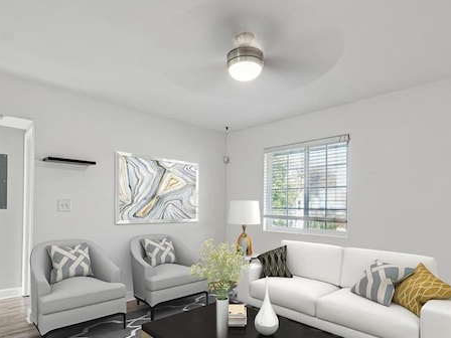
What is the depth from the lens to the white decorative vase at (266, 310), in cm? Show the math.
Opposite edges: (264, 278), (277, 329)
Actual size across the line of sight ≈ 36.1 cm
Size in the image = sqrt((277 - 264)^2 + (329 - 278)^2) = 53 px
Focal length ≈ 290 px
Distance = focal length * actual size / size in the image = 290 * 36.1 / 53 = 197.5 cm
